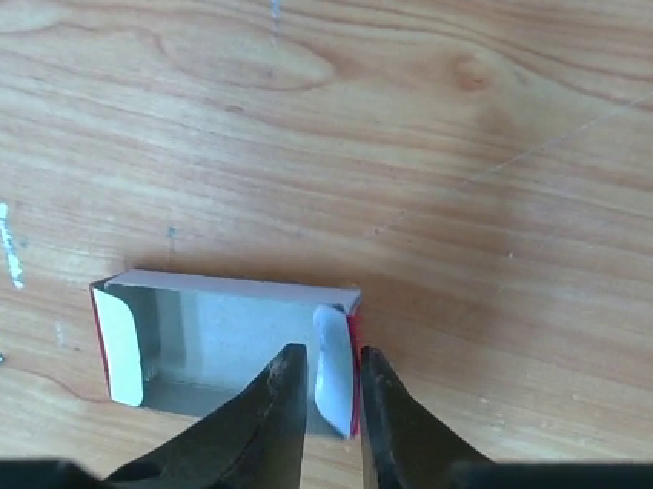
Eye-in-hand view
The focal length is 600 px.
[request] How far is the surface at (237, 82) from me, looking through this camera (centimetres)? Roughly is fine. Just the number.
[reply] 15
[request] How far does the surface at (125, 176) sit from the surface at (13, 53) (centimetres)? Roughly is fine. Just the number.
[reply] 4
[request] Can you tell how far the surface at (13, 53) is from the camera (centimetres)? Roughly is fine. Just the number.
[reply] 16
